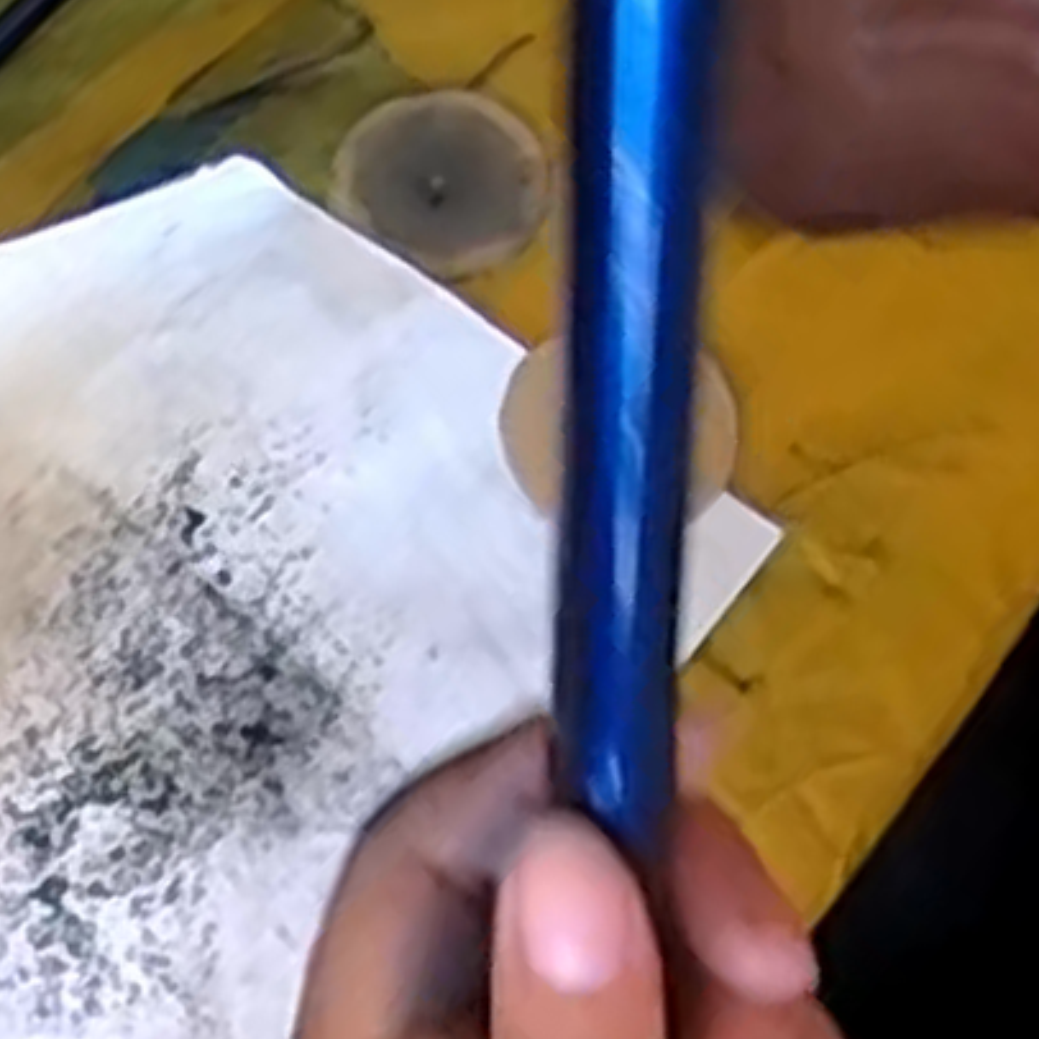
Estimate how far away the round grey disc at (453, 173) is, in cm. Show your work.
Edge pixels: (329, 186), (551, 186)
Actual size ≈ 6.1 cm
Apparent size = 551 - 329 = 222 px
Focal length ≈ 1750 px
Depth = focal length * actual size / apparent size = 1750 * 6.1 / 222 = 48.1 cm
